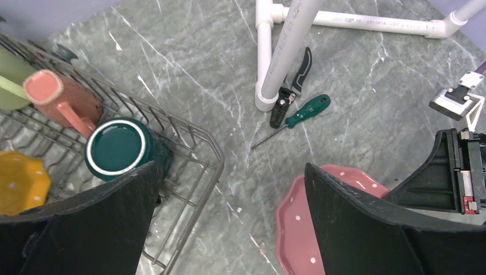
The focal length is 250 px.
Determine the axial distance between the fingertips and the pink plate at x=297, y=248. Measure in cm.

0.6 centimetres.

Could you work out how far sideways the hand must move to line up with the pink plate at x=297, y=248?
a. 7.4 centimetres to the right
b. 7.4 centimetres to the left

a. 7.4 centimetres to the right

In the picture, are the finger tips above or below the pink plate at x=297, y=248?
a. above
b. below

a. above

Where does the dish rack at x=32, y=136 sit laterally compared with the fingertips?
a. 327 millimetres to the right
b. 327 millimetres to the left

b. 327 millimetres to the left

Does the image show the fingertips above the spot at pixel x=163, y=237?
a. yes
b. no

a. yes

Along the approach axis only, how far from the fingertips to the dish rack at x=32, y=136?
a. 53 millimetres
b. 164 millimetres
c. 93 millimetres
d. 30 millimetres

b. 164 millimetres

